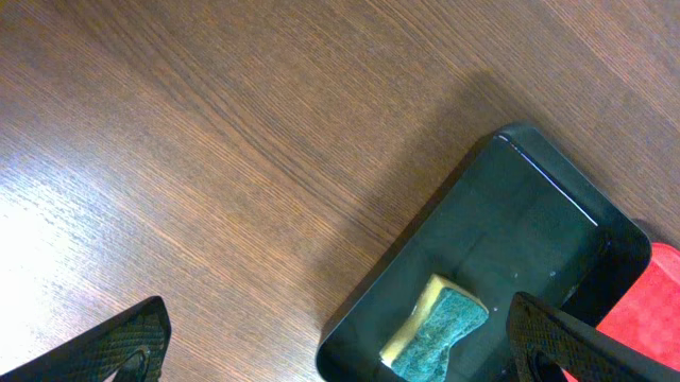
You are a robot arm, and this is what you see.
Q: I'd like the distance from the camera to pixel 496,23. Measure in m.
A: Roughly 0.312m.
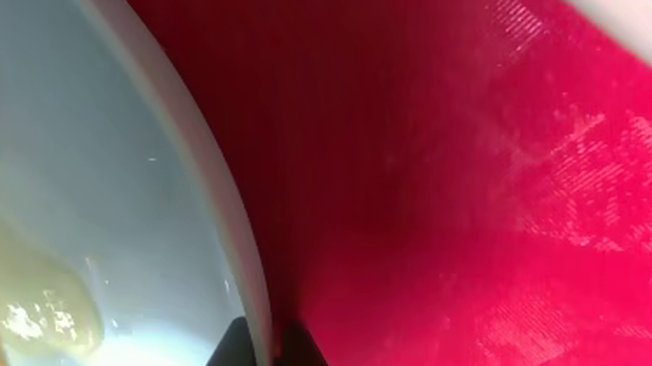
Q: I'd like the distance from the camera to pixel 396,140. Measure in m.
A: Roughly 0.082m.
